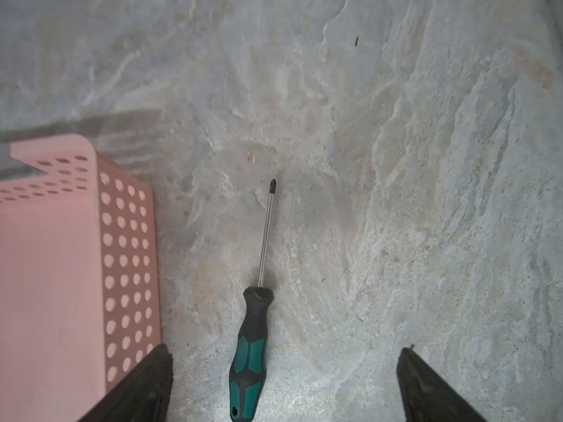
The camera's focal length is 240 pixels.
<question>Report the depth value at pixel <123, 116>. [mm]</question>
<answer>281mm</answer>
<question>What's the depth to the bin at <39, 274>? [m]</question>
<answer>0.258m</answer>
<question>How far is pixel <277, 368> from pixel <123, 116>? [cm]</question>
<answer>30.1cm</answer>
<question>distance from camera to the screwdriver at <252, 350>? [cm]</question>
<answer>20.2cm</answer>
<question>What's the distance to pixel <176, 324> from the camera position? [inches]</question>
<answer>9.4in</answer>
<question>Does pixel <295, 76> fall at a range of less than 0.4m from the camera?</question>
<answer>Yes</answer>
